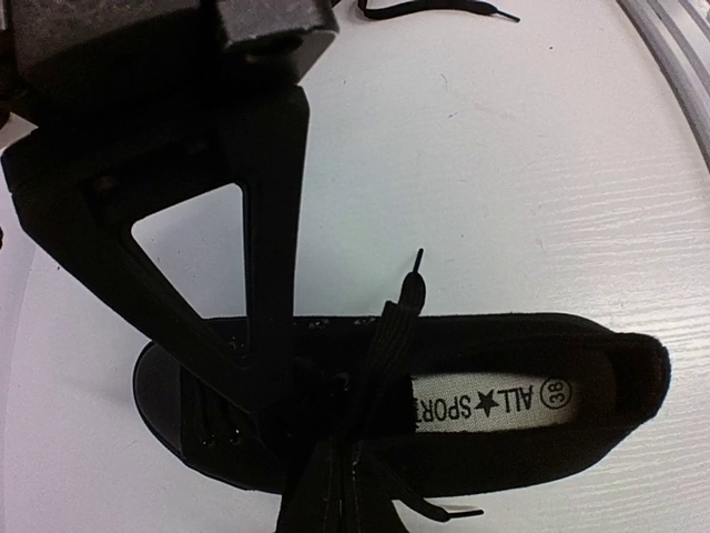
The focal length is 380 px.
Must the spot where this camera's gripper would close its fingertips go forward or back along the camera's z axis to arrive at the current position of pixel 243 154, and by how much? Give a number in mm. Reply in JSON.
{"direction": "back", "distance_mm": 19}

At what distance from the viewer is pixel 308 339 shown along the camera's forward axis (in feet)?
0.47

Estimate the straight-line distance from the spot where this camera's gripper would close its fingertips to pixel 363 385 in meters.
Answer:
0.03

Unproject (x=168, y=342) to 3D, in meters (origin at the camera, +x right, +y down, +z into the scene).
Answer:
(-0.044, 0.020, 0.085)

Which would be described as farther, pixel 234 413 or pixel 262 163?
pixel 234 413

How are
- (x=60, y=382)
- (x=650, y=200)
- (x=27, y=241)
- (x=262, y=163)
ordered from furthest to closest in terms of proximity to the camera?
(x=27, y=241)
(x=60, y=382)
(x=650, y=200)
(x=262, y=163)

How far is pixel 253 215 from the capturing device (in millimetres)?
83

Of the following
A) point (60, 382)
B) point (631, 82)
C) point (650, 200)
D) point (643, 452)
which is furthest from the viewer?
point (60, 382)

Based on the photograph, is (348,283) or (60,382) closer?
(348,283)

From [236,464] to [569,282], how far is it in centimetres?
17.6

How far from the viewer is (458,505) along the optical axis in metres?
0.14

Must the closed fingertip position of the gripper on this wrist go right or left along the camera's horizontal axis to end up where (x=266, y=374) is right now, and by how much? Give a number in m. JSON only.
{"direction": "left", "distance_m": 0.022}

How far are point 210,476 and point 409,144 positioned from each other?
8.44 inches

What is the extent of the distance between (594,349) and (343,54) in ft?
0.87

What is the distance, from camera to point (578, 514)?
11.5 centimetres

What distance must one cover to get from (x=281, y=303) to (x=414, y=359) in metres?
0.06

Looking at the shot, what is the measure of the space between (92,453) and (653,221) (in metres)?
0.42

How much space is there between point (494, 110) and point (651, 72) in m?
0.12

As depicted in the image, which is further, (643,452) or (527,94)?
(527,94)

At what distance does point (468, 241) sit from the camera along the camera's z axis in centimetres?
18.1

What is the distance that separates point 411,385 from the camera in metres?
0.14

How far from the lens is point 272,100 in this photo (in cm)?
7.2

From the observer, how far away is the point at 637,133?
15.9 centimetres

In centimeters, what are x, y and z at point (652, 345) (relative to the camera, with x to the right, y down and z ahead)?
(11.1, 3.1, 10.3)

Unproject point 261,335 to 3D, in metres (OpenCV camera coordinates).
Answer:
(-0.022, 0.020, 0.095)

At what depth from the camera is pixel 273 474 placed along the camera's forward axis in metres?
0.15

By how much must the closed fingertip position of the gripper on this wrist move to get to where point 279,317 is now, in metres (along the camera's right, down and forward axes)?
(-0.018, -0.037, 0.002)
